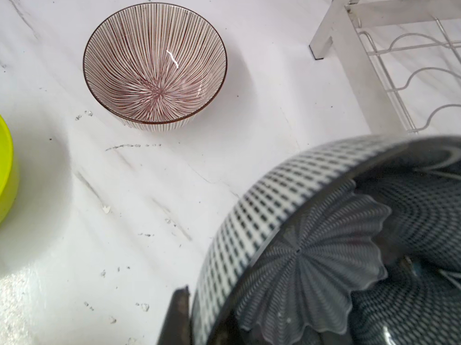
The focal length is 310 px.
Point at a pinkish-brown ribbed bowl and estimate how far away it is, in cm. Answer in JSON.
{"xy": [154, 59], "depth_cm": 29.5}
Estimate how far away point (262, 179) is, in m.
0.088
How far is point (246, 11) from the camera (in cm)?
36.0
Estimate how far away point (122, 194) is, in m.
0.257
